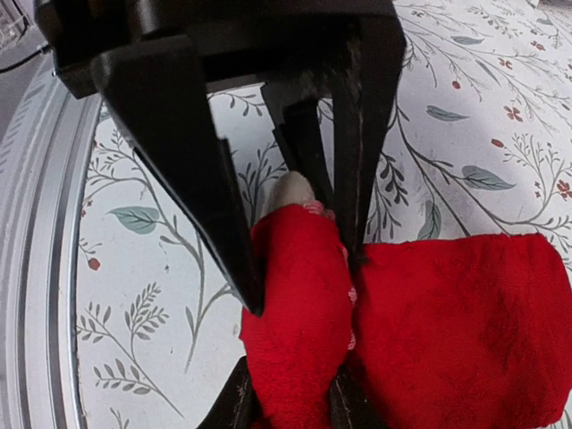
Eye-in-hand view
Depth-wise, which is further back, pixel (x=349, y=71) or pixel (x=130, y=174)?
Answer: Pixel (x=130, y=174)
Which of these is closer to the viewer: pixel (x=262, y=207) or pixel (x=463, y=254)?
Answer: Pixel (x=463, y=254)
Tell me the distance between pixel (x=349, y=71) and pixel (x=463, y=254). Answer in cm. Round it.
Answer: 8cm
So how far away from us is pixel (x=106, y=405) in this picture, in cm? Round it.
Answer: 10cm
